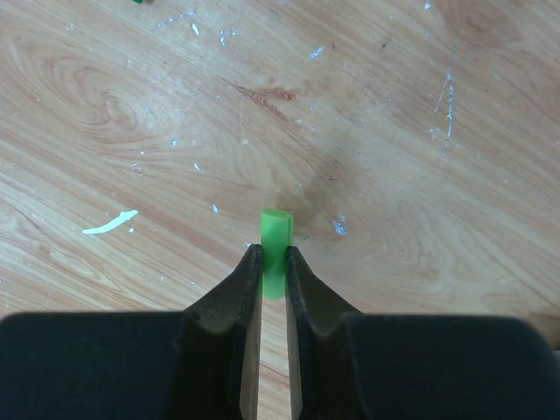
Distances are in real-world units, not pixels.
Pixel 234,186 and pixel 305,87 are 5 cm apart.
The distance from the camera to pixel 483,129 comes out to 13 cm.
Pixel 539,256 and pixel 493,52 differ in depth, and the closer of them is pixel 493,52.
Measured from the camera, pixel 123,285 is 18 cm away.
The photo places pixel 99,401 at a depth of 3 cm.
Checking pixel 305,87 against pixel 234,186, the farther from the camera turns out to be pixel 234,186.
